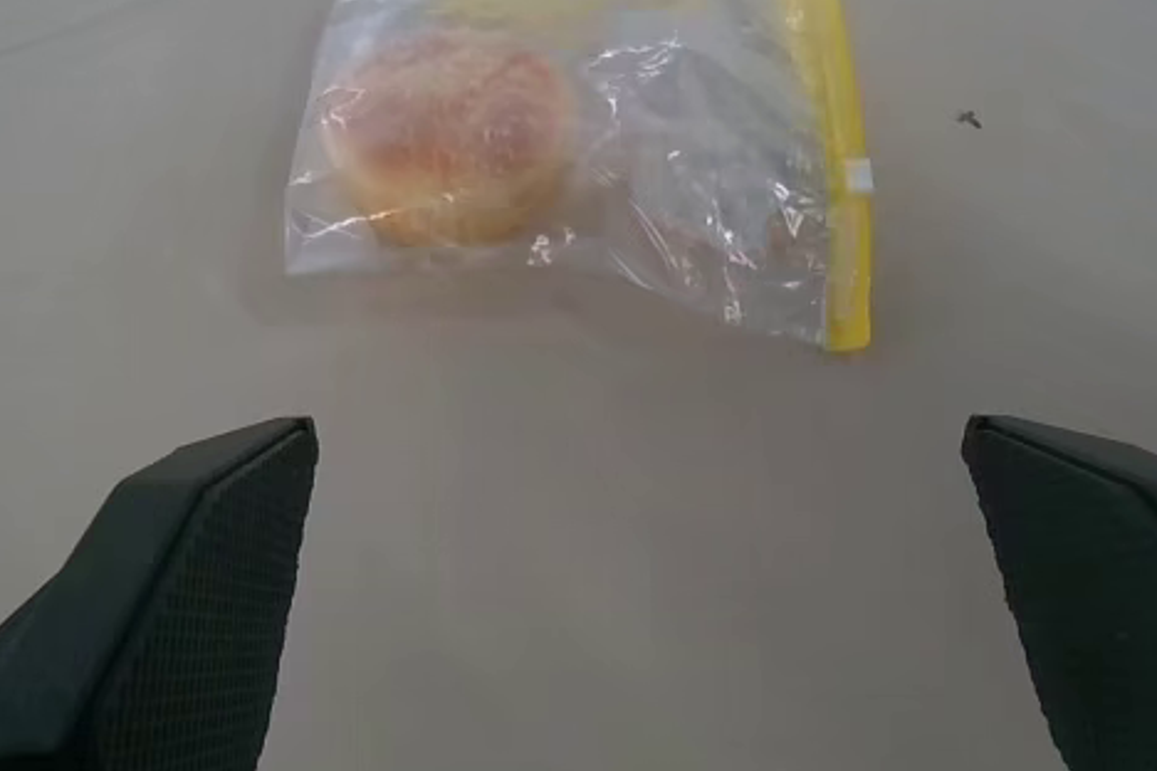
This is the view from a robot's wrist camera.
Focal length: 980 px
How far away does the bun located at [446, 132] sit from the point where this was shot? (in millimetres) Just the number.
216
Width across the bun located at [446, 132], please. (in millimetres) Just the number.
56
